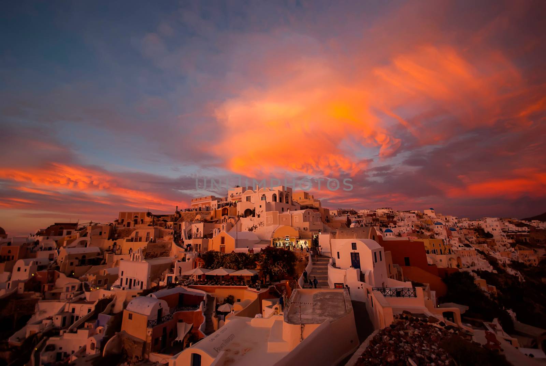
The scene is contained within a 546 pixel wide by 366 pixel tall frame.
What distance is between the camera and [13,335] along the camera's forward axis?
82.7ft

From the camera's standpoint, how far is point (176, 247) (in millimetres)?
34406

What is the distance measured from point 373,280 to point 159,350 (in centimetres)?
1521

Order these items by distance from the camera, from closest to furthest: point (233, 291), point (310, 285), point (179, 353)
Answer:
point (179, 353), point (310, 285), point (233, 291)

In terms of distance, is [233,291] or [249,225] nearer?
[233,291]

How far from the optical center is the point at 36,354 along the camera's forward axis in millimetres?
22609

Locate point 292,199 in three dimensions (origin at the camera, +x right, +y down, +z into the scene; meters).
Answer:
(3.67, 3.00, 50.28)

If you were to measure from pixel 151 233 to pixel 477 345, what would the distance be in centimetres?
4028

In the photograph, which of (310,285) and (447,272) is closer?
(310,285)

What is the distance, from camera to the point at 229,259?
84.6ft

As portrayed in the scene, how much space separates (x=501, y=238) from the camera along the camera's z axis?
164ft

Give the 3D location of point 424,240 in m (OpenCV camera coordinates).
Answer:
(17.80, 6.72, 31.72)

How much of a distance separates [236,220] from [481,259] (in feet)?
105

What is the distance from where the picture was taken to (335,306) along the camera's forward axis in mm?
9781

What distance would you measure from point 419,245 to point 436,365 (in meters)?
21.2

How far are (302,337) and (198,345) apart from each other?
3.75 meters

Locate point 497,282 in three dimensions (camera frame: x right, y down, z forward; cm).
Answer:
(2541, 1119, 3042)

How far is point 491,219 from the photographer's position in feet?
206

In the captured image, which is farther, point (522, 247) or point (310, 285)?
point (522, 247)

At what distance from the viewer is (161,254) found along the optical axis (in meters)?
35.9

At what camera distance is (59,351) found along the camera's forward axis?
2197 centimetres

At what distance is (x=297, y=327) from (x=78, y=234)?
44.5 metres

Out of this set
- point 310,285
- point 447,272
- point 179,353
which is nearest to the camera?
point 179,353
